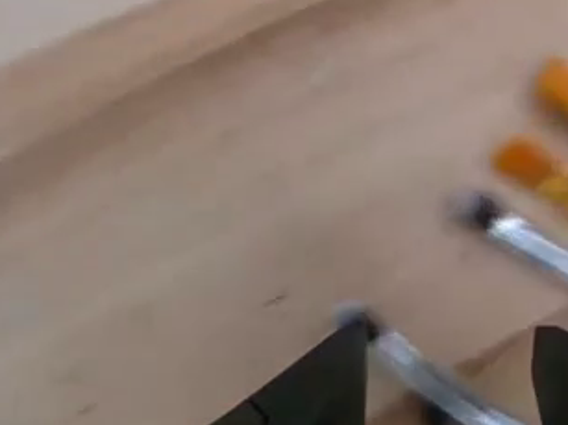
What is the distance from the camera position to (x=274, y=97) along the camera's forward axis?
5.09 inches

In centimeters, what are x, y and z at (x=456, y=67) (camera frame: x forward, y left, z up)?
(12.9, -3.8, 3.2)

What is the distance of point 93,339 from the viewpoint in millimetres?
126

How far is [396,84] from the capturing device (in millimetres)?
129

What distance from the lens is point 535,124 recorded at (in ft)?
0.416

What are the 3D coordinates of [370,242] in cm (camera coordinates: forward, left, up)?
(12.6, -1.9, -0.6)

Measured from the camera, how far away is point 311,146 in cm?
12.8

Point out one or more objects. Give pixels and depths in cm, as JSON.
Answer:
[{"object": "silver-ferruled brush", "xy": [454, 400], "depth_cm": 12.3}]

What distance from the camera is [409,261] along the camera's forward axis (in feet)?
0.413

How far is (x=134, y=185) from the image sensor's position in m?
0.128

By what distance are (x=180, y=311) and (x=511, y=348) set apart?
7.1 cm

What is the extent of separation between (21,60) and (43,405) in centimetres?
6.8

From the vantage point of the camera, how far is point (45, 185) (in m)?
0.128

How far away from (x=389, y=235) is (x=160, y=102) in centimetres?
5.4
